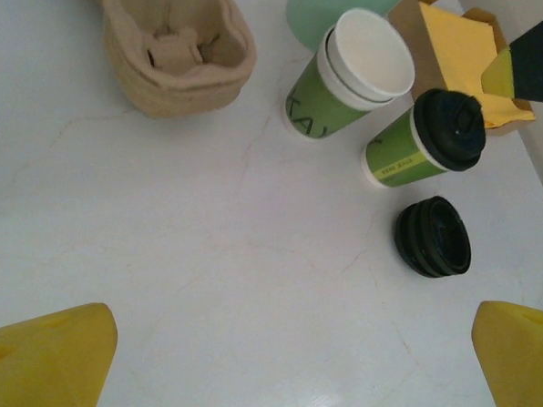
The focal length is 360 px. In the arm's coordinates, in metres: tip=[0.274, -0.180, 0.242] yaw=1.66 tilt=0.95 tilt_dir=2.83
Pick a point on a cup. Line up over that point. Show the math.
Cup: at (361, 67)
Going straight down, the gripper lands at: (154, 332)
Gap right in the image ~ 0.123 m
Gap up in the image ~ 0.212 m
Image right, in the arm's axes = (cos(yaw), sin(yaw)) = (cos(1.66), sin(1.66)) = (-0.089, 0.996)
Image up, in the arm's axes = (-sin(yaw), cos(yaw)) = (-0.996, -0.089)
Move = gap right * image right + gap up * image up = 0.123 * (-0.089, 0.996) + 0.212 * (-0.996, -0.089) = (-0.222, 0.104) m
Goal = tip + move = (0.274, -0.180) + (-0.222, 0.104) = (0.052, -0.076) m
Distance to move = sqrt((-0.222)**2 + 0.104**2) = 0.245 m
Lined up to begin with (within 0.02 m)? 0.245 >= 0.02, so no
